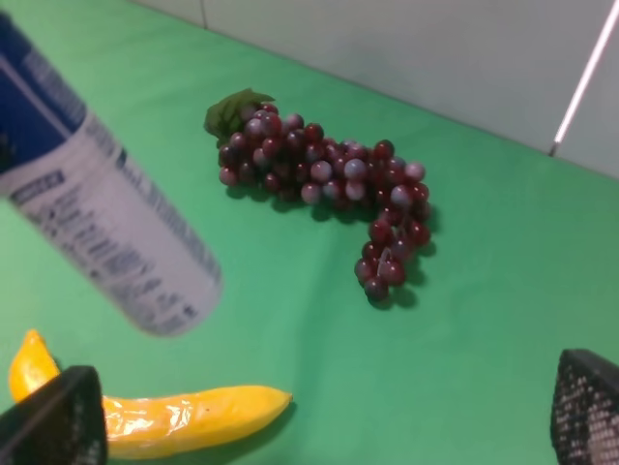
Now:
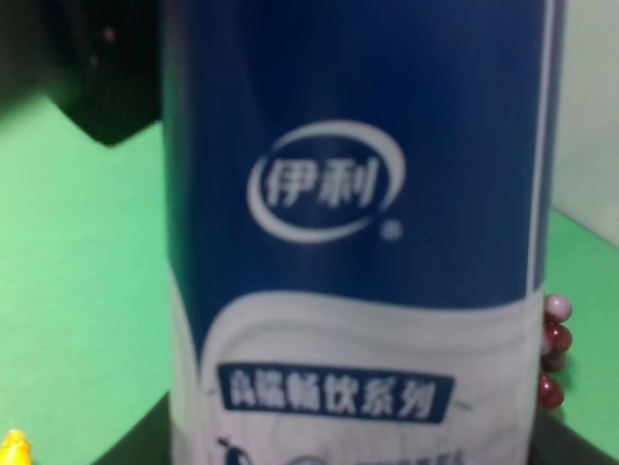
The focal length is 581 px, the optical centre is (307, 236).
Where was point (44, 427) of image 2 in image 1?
[54, 329]
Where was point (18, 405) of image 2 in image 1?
[32, 319]
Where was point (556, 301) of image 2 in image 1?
[413, 166]
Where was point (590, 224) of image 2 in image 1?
[451, 110]
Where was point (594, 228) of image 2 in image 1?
[454, 113]
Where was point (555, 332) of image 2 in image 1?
[415, 188]
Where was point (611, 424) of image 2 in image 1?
[474, 248]
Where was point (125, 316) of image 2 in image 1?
hidden
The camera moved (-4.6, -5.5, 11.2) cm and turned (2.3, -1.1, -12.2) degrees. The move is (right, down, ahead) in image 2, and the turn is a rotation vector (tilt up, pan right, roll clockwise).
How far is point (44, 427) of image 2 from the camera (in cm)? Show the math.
Same point in image 1: (54, 329)
Lens distortion: small
With the camera's turn undone = (54, 329) rotated by (-2.3, 1.1, 12.2) degrees = (49, 298)
Shift in y = 298 - 427 = -129 px
Pixels from centre = 298 - 236 = 62 px
Depth = (focal length * move down - pixels from centre * move ahead) / shift = (581 * (-5.5) - 62 * 11.2) / (-129) = (-3195.5 - 694.4) / (-129) = -3889.9 / (-129) = 30.2 cm
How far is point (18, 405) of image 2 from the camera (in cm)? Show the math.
Same point in image 1: (32, 319)
Lens distortion: small
With the camera's turn undone = (32, 319) rotated by (-2.3, 1.1, 12.2) degrees = (31, 283)
Shift in y = 283 - 405 = -122 px
Pixels from centre = 283 - 236 = 47 px
Depth = (focal length * move down - pixels from centre * move ahead) / shift = (581 * (-5.5) - 47 * 11.2) / (-122) = (-3195.5 - 526.4) / (-122) = -3721.9 / (-122) = 30.5 cm
